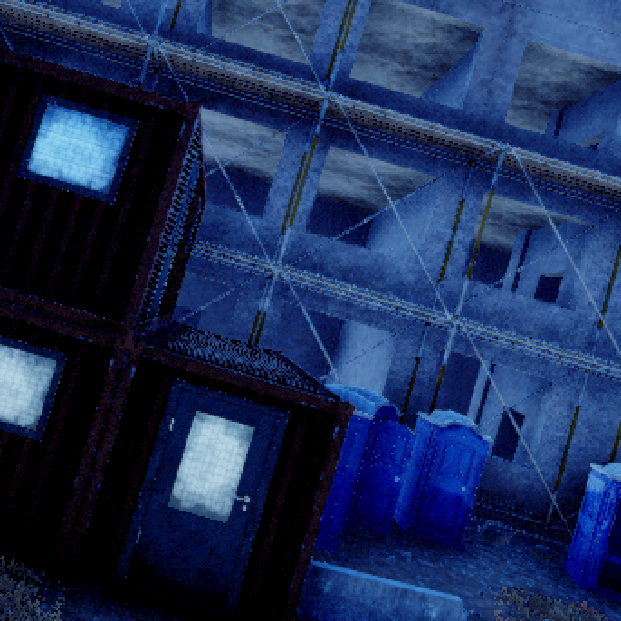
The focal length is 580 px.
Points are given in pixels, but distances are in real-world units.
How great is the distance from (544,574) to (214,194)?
15655 mm

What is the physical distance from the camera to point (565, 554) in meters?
14.6

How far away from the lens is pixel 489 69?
15.0 metres

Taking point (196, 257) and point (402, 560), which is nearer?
point (402, 560)

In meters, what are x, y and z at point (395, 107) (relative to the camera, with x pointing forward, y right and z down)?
(14.64, 2.01, -5.08)

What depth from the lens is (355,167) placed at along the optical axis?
56.9ft

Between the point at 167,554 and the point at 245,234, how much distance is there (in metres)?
9.14

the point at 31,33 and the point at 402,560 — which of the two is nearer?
the point at 402,560

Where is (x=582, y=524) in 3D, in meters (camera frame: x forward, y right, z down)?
(13.07, 5.33, 4.26)

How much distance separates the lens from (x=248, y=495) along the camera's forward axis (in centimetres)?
621

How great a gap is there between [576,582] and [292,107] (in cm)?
1167

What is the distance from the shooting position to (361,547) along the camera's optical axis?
33.5 feet

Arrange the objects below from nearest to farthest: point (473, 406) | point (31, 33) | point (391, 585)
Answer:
point (391, 585) → point (31, 33) → point (473, 406)

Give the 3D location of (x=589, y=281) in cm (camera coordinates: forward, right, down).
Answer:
(1555, 668, -79)

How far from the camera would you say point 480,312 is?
594 inches

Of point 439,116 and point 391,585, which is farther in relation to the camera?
point 439,116

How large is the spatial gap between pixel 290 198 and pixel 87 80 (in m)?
8.40

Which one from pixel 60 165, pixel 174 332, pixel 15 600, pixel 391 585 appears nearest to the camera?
pixel 15 600

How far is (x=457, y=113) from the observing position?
14.9m

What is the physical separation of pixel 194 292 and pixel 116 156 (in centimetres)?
1603

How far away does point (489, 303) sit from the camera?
596 inches

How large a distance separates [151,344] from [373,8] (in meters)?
13.4

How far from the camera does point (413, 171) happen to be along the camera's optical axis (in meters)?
14.8
